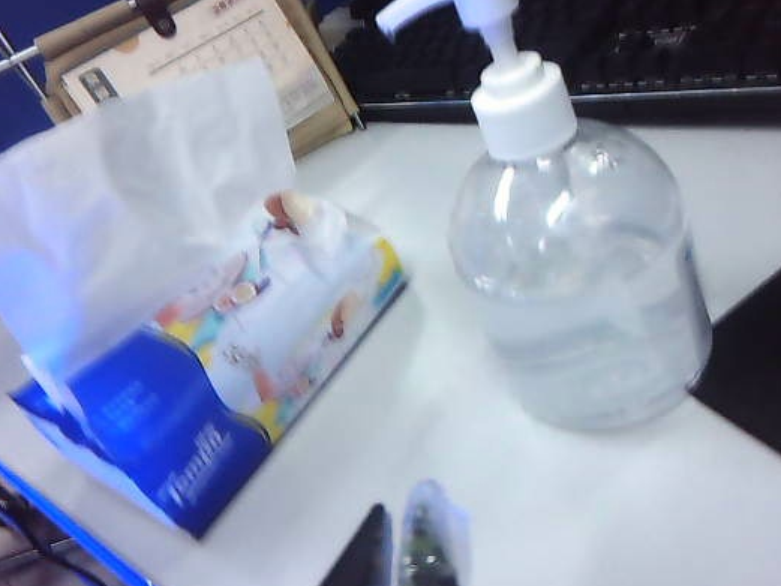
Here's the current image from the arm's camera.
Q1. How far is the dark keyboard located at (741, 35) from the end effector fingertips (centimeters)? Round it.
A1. 35

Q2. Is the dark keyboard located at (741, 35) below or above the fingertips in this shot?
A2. above

